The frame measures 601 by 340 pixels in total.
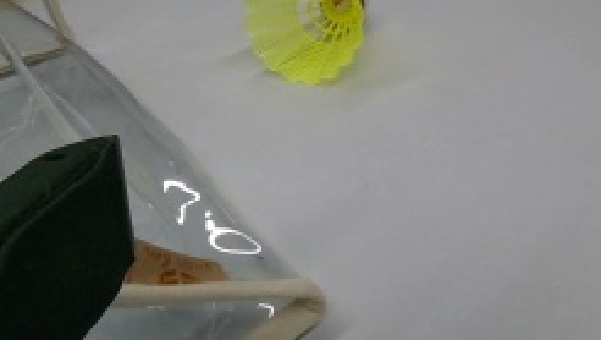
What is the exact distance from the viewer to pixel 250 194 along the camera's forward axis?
0.725 feet

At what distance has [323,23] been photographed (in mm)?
285

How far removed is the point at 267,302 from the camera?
17.2 cm

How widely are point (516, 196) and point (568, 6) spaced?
18.4 centimetres

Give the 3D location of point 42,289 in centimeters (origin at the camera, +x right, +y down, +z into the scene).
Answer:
(-3.4, 1.6, 7.4)

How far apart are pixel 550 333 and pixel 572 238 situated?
0.04 metres

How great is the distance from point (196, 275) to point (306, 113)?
11.5 centimetres

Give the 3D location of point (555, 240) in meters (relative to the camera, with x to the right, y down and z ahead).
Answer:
(0.094, 0.026, 0.188)

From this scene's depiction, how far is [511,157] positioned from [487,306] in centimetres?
7.8

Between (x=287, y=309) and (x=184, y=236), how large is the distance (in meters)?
0.06

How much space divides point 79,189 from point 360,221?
136 millimetres

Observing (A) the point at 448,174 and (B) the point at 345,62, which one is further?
(B) the point at 345,62

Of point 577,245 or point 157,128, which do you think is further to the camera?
point 157,128

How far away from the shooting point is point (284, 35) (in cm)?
28.5

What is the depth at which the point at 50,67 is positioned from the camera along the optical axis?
0.31 meters

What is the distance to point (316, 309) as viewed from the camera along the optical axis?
0.551 ft

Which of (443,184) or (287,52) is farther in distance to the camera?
(287,52)

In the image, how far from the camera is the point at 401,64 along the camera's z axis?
28.4 centimetres

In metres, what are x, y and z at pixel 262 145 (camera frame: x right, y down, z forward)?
(-0.016, -0.011, 0.243)

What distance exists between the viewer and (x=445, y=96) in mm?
259

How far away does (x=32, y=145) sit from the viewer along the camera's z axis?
0.26 metres

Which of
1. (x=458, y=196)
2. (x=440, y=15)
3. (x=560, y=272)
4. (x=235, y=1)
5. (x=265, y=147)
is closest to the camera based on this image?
(x=560, y=272)

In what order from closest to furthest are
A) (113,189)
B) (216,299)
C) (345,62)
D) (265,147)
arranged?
1. (113,189)
2. (216,299)
3. (265,147)
4. (345,62)
